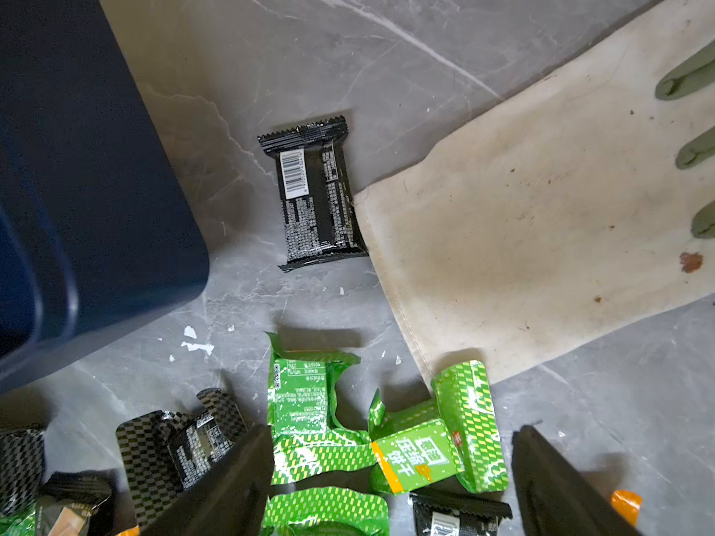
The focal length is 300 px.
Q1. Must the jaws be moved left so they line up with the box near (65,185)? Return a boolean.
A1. True

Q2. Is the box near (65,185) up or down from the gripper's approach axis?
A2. Up

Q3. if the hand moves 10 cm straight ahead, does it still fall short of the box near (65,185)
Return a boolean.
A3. False

